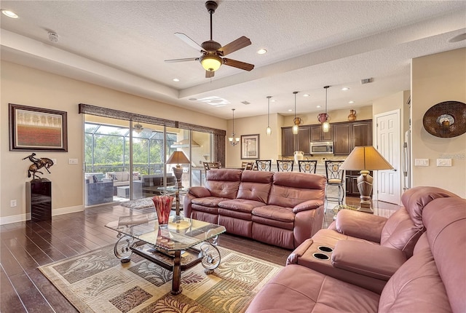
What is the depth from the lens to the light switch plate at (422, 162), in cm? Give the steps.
Edges: (414, 162), (429, 162)
Real span parallel to the image plane ≈ 23.7 cm
Span in pixels = 429 - 414 = 15 px
Focal length ≈ 220 px
Depth = focal length × real span / span in pixels = 220 × 23.7 / 15 = 347.6 cm
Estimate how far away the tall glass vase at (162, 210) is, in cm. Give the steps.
Edges: (162, 195), (162, 225)
Real span parallel to the image plane ≈ 32.9 cm
Span in pixels = 225 - 195 = 30 px
Depth = focal length × real span / span in pixels = 220 × 32.9 / 30 = 241.3 cm
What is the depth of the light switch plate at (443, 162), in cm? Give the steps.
Edges: (436, 162), (452, 162)
Real span parallel to the image plane ≈ 23.9 cm
Span in pixels = 452 - 436 = 16 px
Depth = focal length × real span / span in pixels = 220 × 23.9 / 16 = 328.6 cm
